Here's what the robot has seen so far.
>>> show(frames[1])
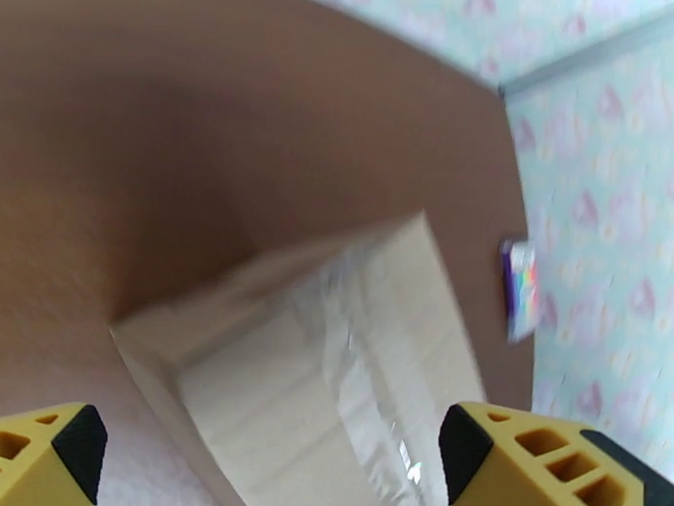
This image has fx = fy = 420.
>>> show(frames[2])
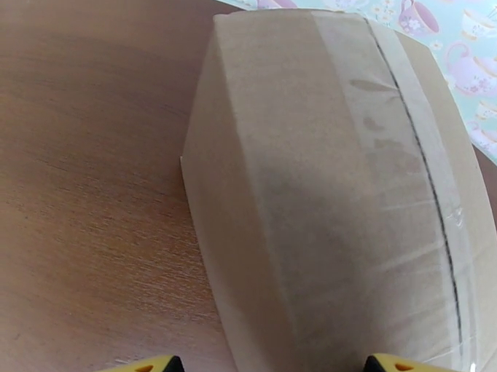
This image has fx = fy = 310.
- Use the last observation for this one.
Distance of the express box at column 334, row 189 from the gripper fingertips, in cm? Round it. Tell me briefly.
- About 6cm from the express box at column 334, row 189.
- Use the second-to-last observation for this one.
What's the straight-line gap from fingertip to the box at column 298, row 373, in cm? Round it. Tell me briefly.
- approx 5cm
